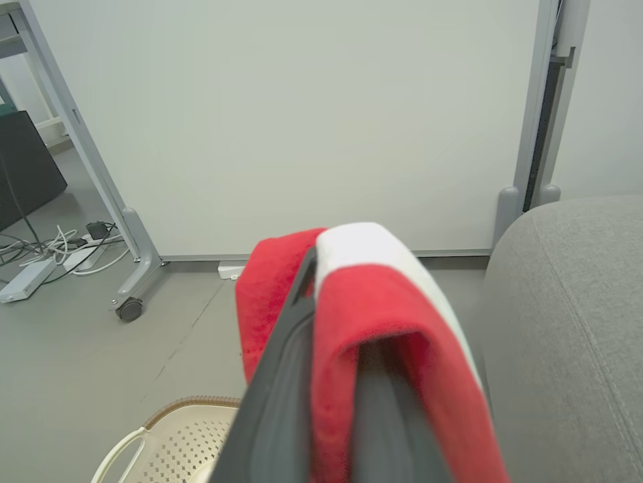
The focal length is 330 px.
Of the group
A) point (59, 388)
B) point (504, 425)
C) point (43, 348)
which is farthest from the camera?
point (43, 348)

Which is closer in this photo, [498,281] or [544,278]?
[544,278]

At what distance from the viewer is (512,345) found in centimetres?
35.9

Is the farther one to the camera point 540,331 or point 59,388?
point 59,388

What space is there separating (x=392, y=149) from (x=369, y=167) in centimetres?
6.4

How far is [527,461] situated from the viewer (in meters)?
0.29

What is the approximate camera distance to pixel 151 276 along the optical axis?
1.04 m

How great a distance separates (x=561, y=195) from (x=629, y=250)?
43.7 cm

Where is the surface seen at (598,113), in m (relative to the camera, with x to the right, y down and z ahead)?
(0.514, -0.239, 0.567)

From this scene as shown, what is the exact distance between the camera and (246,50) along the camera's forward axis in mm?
623

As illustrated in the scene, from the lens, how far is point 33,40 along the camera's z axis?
27.35 inches

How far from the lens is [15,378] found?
0.78 meters

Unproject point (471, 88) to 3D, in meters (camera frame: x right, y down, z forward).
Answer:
(0.278, -0.284, 0.587)

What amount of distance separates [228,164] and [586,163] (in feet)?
2.52

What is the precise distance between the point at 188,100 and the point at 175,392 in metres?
0.61

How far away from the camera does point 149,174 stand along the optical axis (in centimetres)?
82.7

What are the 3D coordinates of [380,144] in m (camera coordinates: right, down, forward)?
(0.123, -0.203, 0.679)

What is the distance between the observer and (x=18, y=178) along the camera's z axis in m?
1.67

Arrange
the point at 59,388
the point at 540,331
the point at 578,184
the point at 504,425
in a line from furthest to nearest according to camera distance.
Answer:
the point at 59,388 → the point at 578,184 → the point at 504,425 → the point at 540,331

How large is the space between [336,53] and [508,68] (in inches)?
12.20

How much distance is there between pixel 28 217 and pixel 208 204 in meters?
1.50

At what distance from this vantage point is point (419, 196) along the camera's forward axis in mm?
731

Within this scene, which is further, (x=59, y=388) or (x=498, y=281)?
(x=59, y=388)
